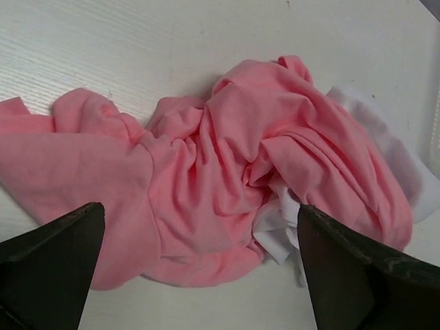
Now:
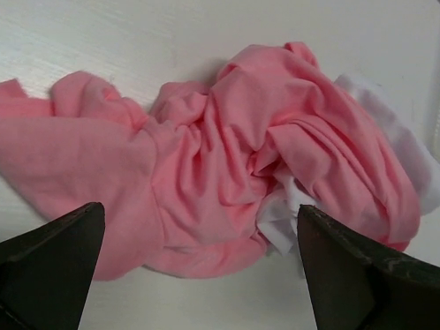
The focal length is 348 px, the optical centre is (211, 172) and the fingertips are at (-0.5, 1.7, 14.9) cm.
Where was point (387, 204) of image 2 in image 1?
[379, 212]
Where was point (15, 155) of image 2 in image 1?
[17, 170]
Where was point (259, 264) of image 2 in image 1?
[256, 272]
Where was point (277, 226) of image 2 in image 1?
[273, 235]
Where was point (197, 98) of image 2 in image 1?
[192, 112]
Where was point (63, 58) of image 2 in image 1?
[63, 76]
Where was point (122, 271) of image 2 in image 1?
[121, 281]
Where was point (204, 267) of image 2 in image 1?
[201, 276]
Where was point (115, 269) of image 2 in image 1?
[114, 278]
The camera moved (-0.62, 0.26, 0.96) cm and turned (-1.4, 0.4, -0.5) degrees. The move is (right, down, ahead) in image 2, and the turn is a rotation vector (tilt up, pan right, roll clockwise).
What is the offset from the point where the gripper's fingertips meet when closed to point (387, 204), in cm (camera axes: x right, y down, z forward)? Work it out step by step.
Match in image 1: (379, 212)
Lens distortion: small
Corrected for the turn = (379, 212) rotated by (1.4, -0.4, 0.5) degrees = (375, 205)
Parallax in x = 375 − 387 = -12 px
Pixels from centre = 375 − 211 = 164 px
Depth = (focal length × move right − pixels from centre × move ahead) ÷ parallax = (348 × (-0.62) − 164 × 0.96) ÷ (-12) = (-215.76 − 157.44) ÷ (-12) = -373.2 ÷ (-12) = 31.1 cm
Right of the camera ≈ 15.9 cm
Down from the camera ≈ 2.8 cm
Offset = (right, down, depth) − fingertips = (15.9, 2.8, 31.1) − (-0.5, 1.7, 14.9) = (16.4, 1.1, 16.2) cm
Would closing now pinch that exact spot? no
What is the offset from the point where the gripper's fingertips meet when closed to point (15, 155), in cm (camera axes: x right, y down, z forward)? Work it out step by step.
Match in image 1: (17, 170)
Lens distortion: small
Corrected for the turn = (17, 170) rotated by (1.4, -0.4, 0.5) degrees = (14, 160)
Parallax in y = 160 − 155 = 5 px, too small to triangulate
Depth by eye ≈ 22.8 cm
Right of the camera ≈ -13.0 cm
Down from the camera ≈ -1.1 cm
Offset = (right, down, depth) − fingertips = (-13.0, -1.1, 22.8) − (-0.5, 1.7, 14.9) = (-12.5, -2.8, 7.9) cm
Would closing now pinch that exact spot? no
